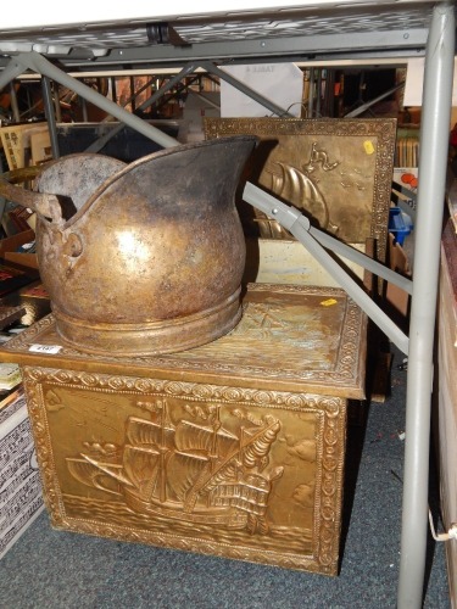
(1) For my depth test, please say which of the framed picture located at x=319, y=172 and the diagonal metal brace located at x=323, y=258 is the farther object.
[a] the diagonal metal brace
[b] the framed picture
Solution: [b]
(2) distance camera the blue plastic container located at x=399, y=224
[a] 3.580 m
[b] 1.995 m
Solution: [b]
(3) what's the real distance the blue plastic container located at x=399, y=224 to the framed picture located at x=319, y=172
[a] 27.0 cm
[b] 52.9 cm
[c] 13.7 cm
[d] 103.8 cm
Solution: [b]
